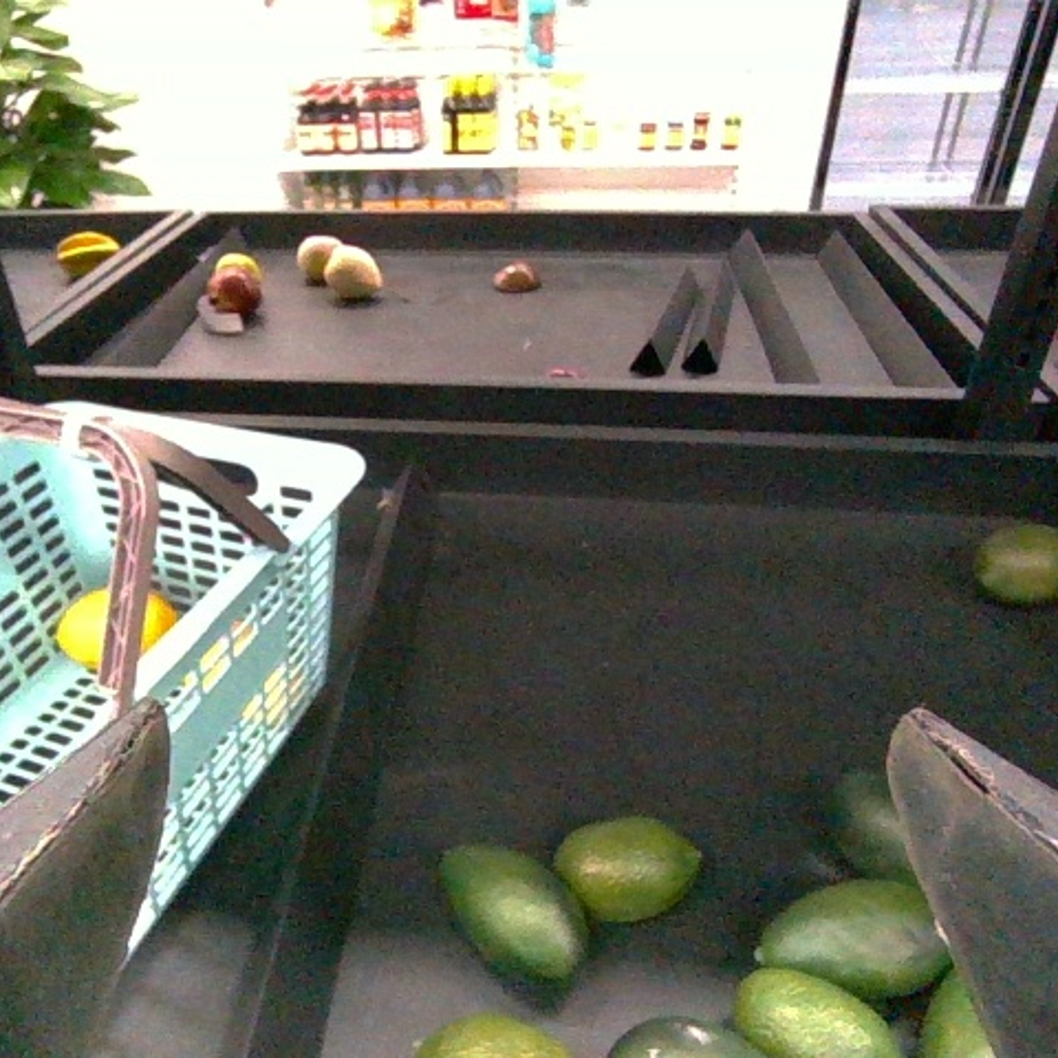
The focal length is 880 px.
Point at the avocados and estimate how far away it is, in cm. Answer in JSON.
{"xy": [627, 867], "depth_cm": 50.6}
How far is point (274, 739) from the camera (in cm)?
57.7
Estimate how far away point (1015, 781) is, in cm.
8.5
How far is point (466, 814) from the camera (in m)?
0.584
